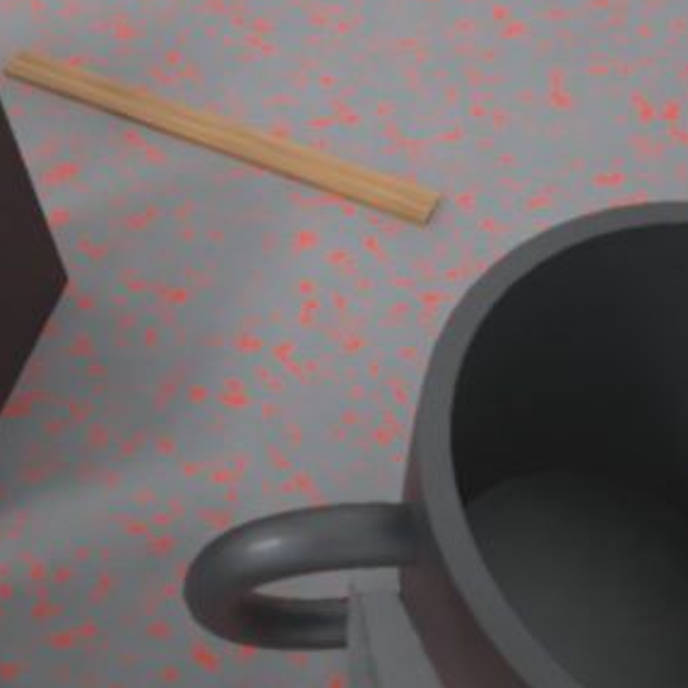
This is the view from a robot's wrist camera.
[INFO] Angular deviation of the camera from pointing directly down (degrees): 32
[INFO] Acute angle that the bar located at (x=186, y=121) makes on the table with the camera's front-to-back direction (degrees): 69
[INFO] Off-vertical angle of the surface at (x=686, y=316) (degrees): 2
